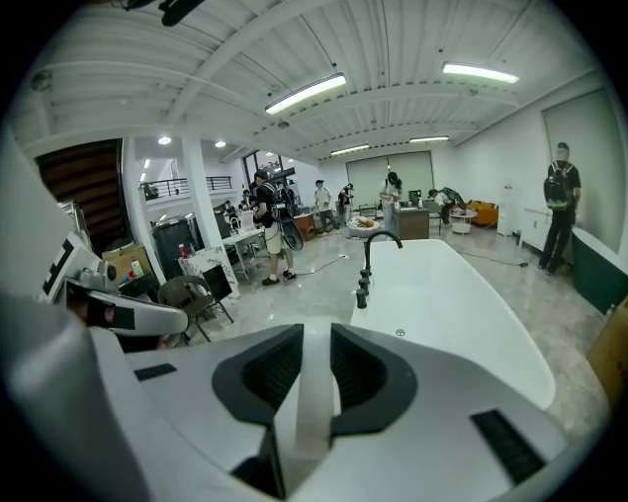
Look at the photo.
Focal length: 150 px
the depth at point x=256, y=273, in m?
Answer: 2.67
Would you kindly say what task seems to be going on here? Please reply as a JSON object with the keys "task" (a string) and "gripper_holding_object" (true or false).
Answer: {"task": "unclear; people are standing and moving about a large room, some wearing backpacks or carrying equipment", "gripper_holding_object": false}
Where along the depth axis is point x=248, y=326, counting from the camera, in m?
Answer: 1.39
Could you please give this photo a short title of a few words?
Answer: Busy indoor workspace, fisheye gripper view
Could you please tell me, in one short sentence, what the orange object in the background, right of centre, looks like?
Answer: It looks like an orange sofa or soft seat.
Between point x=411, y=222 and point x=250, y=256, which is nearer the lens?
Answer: point x=411, y=222
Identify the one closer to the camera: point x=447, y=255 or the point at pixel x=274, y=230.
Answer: point x=447, y=255
